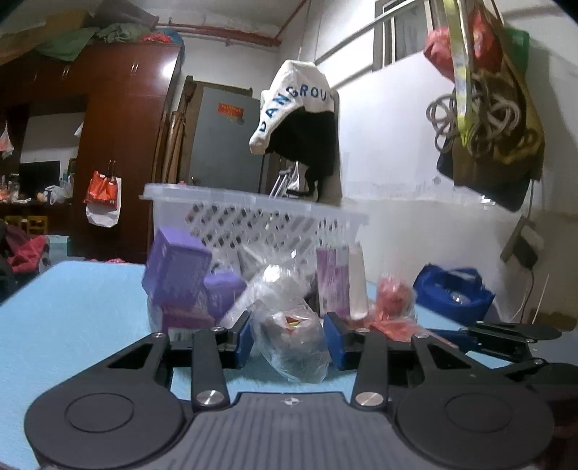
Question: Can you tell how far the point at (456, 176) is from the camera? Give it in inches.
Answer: 20.4 inches

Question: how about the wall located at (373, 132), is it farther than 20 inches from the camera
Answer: yep

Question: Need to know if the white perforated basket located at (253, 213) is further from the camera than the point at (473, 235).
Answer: nope

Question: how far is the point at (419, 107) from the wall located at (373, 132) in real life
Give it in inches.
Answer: 11.2 inches

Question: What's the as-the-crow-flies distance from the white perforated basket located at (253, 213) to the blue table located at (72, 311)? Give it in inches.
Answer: 8.6 inches

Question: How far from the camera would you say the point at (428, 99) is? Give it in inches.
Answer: 31.1 inches

